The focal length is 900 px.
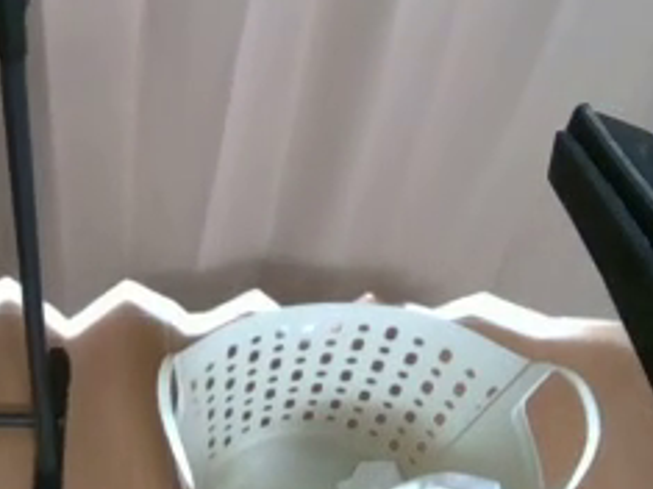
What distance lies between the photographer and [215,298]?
57.42 inches

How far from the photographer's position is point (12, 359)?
1.358 m

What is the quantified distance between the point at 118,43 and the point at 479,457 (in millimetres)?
684

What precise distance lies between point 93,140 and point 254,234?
1.042 feet

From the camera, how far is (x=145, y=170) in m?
1.214

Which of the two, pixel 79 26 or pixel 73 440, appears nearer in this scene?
pixel 79 26

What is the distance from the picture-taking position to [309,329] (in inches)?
45.25

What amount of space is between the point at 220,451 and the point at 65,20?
62.0 cm

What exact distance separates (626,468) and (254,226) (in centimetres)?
67.9

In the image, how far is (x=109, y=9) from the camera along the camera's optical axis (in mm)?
974

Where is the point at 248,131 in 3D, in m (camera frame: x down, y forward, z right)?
(-0.147, 1.152, -0.104)

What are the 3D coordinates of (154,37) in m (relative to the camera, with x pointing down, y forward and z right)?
(-0.247, 1.030, -0.205)

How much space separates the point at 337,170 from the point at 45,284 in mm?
480

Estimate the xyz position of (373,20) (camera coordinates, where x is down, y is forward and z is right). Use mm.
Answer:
(-258, 1033, 51)

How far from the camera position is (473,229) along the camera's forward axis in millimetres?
1396

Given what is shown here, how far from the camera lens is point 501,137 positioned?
4.048ft

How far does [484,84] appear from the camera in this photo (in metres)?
1.149

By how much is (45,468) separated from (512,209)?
763 mm

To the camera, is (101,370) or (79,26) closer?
(79,26)

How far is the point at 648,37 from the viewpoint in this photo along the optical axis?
44.51 inches
